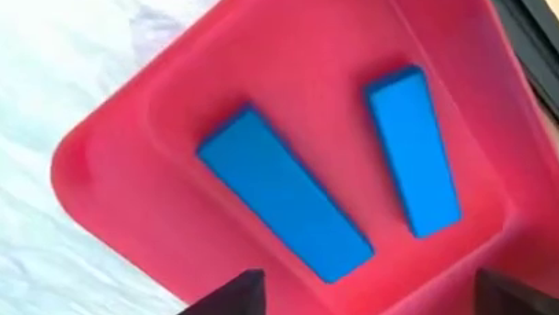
claw alignment to the red bin at pixel <150, 202>: 7.6 centimetres left, 0.3 centimetres up
remaining stroke from the gripper tips to the red bin at pixel <150, 202>: 6.0 centimetres
